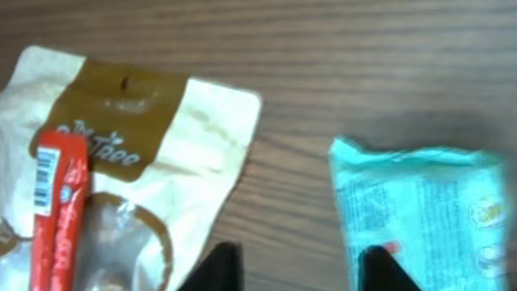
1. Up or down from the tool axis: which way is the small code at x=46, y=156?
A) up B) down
B)
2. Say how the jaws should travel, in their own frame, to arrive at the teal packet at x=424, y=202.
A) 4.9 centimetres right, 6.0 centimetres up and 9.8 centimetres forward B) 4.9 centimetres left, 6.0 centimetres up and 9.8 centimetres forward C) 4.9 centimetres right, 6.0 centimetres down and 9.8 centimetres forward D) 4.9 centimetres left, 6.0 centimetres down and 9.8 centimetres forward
C)
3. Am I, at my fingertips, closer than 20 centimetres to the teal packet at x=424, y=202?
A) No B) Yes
B)
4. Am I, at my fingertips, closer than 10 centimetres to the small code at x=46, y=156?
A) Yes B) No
B)
